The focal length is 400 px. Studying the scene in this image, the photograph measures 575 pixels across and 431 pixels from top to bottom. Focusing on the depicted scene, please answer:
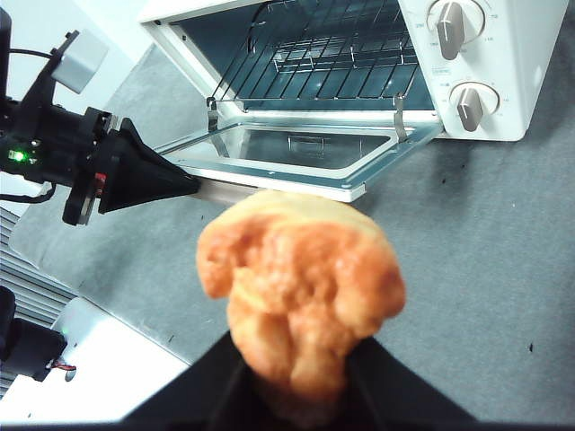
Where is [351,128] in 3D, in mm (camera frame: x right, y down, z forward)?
(62, -93, 438)

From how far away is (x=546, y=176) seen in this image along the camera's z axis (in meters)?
0.339

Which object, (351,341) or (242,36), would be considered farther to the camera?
(242,36)

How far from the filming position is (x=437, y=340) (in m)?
0.315

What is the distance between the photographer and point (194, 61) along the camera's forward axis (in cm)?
46.7

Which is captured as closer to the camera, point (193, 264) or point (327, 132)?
point (327, 132)

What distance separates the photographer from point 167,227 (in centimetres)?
55.6

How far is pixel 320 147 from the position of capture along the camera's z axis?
45.2cm

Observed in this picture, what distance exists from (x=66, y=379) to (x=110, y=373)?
0.252 ft

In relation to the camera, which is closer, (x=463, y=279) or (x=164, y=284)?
(x=463, y=279)

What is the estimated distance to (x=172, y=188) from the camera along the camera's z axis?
0.420 meters

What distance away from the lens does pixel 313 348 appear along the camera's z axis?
3.13 inches

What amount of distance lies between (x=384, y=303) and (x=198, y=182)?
37.9cm

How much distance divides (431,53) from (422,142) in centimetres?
8.1

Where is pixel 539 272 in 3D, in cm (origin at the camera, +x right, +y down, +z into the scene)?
(18.3, 4.4, 30.5)

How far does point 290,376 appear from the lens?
0.079 meters

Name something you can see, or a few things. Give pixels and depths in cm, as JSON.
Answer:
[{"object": "open oven", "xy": [467, 55], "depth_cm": 28.4}, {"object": "bread", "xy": [302, 296], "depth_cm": 8.1}]

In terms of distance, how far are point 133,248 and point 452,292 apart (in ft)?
1.402
